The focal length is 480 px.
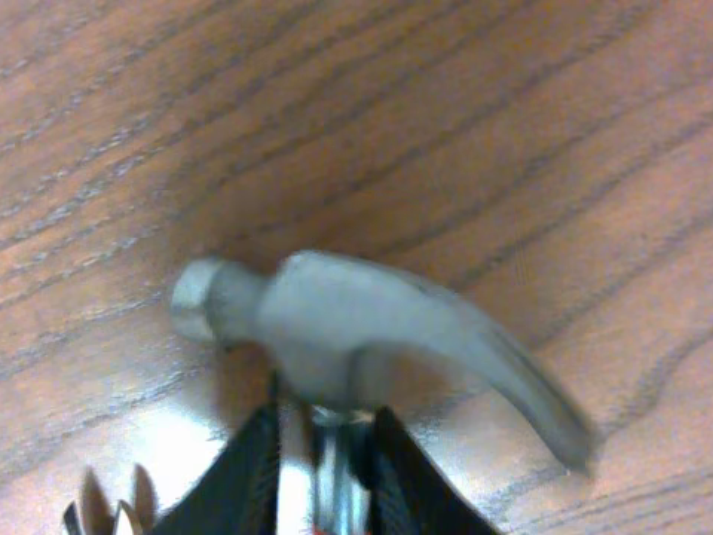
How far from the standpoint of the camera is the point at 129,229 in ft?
0.30

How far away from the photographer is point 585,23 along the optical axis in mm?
90

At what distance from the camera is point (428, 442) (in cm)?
10.1

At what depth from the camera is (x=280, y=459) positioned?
0.320ft

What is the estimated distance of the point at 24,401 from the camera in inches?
3.84

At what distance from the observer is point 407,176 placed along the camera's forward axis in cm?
9.3

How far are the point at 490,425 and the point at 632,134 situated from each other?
62mm

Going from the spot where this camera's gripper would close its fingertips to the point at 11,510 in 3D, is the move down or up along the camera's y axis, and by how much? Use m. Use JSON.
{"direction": "down", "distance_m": 0.020}

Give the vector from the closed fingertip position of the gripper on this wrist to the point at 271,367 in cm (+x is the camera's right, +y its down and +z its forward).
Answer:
(-1.0, -1.4, 0.2)

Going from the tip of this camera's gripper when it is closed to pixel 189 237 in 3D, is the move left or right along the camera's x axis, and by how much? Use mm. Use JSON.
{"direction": "left", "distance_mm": 26}

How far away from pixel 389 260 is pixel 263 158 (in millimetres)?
31

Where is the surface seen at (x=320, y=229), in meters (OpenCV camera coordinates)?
(-0.007, -0.007, 0.094)

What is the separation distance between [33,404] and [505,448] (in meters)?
0.10

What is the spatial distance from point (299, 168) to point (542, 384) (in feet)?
0.21

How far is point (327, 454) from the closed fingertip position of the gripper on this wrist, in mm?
3

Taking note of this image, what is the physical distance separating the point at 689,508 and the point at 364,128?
0.10m

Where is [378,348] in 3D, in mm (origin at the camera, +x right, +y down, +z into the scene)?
(4, 16, 94)

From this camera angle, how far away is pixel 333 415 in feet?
0.31

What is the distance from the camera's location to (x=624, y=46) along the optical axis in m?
0.09

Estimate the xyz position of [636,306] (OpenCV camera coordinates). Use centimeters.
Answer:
(5.4, 0.8, 9.8)

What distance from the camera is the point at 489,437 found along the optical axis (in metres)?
0.10

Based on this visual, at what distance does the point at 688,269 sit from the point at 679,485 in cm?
4.5
